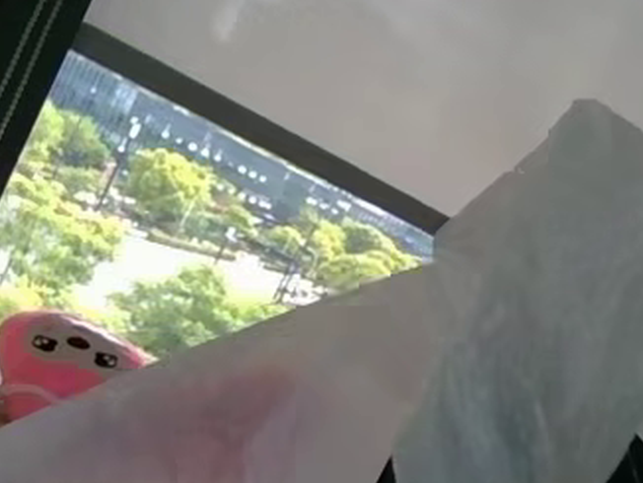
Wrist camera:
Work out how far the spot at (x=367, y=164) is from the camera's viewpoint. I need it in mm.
The depth is 866 mm.
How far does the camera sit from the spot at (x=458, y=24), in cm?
About 85.5 cm from the camera.
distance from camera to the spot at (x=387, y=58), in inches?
Roughly 33.2 in from the viewpoint.
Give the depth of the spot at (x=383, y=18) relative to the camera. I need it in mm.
About 832 mm from the camera.
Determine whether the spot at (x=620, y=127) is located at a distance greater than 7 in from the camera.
No
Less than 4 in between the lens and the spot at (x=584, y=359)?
Yes
